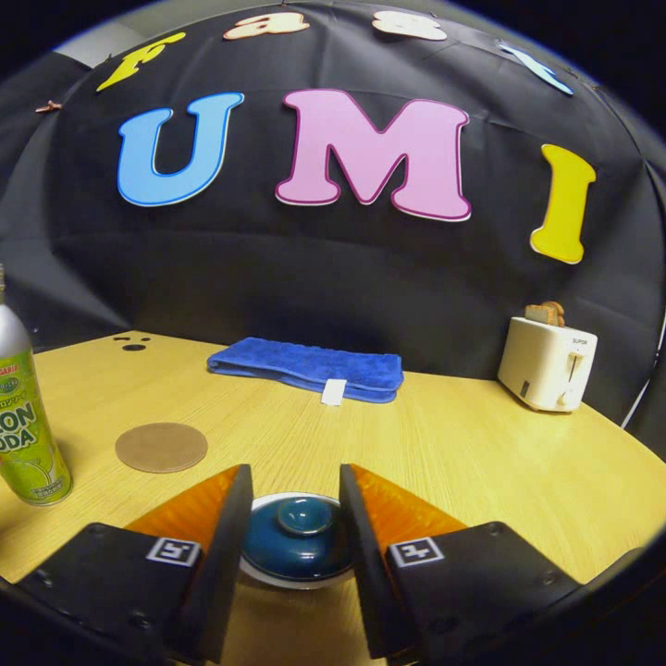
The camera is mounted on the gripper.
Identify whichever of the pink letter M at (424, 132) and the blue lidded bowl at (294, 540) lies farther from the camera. The pink letter M lies farther out.
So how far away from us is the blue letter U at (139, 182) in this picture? 52.0 cm or so.
